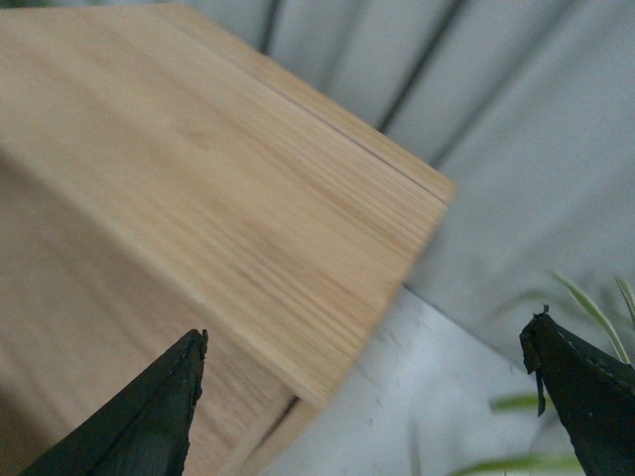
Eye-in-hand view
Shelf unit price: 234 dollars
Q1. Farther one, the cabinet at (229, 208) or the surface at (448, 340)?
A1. surface at (448, 340)

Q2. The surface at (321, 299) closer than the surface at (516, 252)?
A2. Yep

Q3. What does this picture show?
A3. A blurry close-up of a light wooden box-like piece of furniture against a pale grey background, with some green leaves at the right and dark gripper fingers at the lower edges.

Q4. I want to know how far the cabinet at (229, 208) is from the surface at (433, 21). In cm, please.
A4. 25.0

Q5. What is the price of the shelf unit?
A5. The shelf unit costs 234 dollars.

